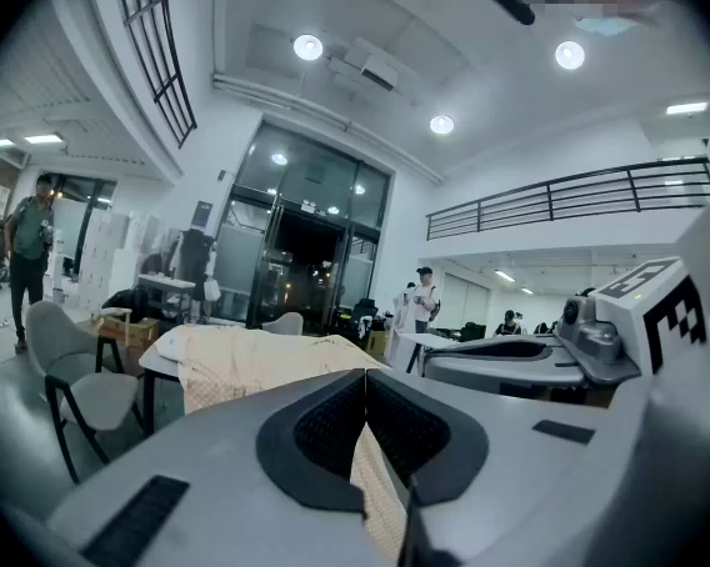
[request] From the camera, how far is the covered table at <251, 359> in m? Return JSON.
[reply] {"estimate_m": 0.76}
[request] Which of the two, the spot at pixel <369, 317> or the spot at pixel <430, 264>, is further from the camera? Return JSON.
[reply] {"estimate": "spot at pixel <430, 264>"}
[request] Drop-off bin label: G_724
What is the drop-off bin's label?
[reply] The drop-off bin's label is G_724.
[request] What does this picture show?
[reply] It shows a wide-angle view from a gripper in a bright indoor room, with a cloth-draped table, chairs and a few people around.
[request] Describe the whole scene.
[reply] The photo looks across a white, high-ceilinged room with round ceiling lights, a tall glass doorway and black railings along an upper level. In front, a grey gripper with dark jaws has a piece of patterned, light orange cloth between them, and more of that cloth is spread over a table. A few people are in the background, and a grey device with a black-and-white marker is at the right.
